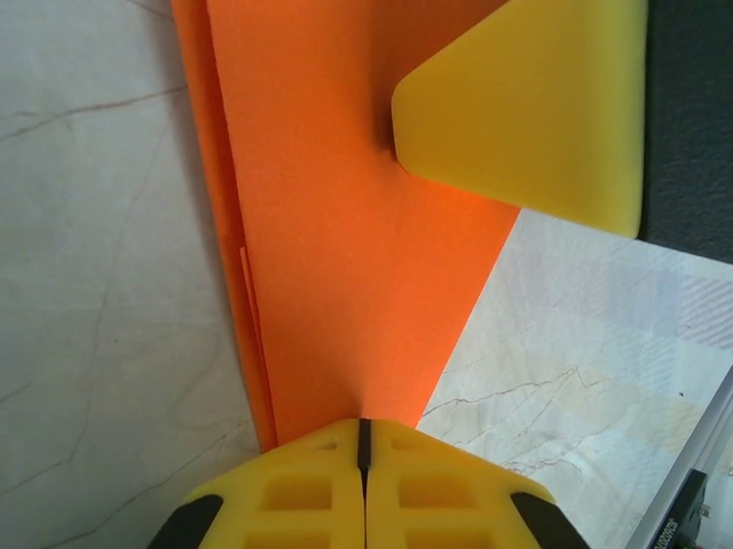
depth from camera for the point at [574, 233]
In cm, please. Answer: 15.1 cm
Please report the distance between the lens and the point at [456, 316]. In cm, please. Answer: 11.0 cm
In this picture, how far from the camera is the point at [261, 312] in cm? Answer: 7.3 cm
